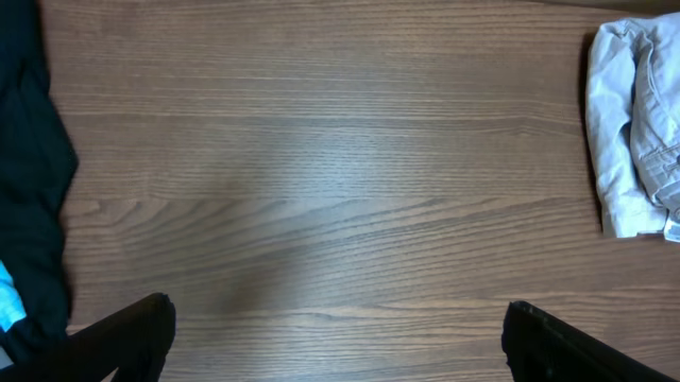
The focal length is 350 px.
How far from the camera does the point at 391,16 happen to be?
41.3 cm

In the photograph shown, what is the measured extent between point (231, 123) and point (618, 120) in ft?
1.537

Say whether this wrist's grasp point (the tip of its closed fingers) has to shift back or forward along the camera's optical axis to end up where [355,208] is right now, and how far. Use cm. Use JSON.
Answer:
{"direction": "forward", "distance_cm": 30.0}

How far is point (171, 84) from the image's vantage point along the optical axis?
0.367 m

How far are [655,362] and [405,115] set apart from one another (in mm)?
470

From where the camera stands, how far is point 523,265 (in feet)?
1.407

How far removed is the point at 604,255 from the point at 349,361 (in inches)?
14.18

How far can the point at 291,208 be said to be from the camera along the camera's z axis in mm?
383

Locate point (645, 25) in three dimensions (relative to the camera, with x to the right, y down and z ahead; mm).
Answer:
(367, -201, 414)

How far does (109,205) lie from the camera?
0.351 m

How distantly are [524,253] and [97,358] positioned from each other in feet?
1.506

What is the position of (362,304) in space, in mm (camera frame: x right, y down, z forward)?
(24, 127, 392)

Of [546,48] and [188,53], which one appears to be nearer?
[188,53]

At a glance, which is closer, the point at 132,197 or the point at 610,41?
the point at 132,197

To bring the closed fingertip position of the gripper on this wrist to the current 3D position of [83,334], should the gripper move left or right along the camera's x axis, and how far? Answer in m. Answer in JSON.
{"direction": "left", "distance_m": 0.050}

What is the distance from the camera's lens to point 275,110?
38.5 centimetres

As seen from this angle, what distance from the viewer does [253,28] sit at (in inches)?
15.13

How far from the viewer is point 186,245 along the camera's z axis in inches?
14.25

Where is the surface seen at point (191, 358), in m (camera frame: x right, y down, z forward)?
(-0.157, 0.174, 0.358)

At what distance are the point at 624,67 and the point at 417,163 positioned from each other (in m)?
0.286

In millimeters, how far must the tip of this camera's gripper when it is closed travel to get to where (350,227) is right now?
298

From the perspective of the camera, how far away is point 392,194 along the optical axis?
404 mm

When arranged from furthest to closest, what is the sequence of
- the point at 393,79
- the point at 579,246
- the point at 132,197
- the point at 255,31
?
the point at 579,246 > the point at 393,79 > the point at 255,31 > the point at 132,197

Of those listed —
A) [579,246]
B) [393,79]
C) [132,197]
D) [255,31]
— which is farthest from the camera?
[579,246]

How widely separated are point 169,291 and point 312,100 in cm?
25.7

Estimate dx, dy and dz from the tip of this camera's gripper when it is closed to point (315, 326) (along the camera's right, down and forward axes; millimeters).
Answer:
(-29, 115, 286)
